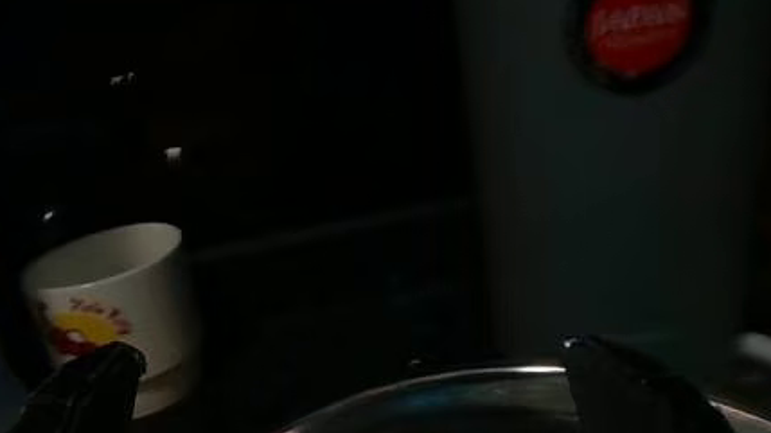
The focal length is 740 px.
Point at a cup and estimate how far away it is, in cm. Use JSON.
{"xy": [114, 284], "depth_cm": 36.1}
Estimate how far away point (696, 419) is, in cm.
7.8
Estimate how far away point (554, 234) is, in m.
0.30
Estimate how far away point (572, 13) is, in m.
0.26
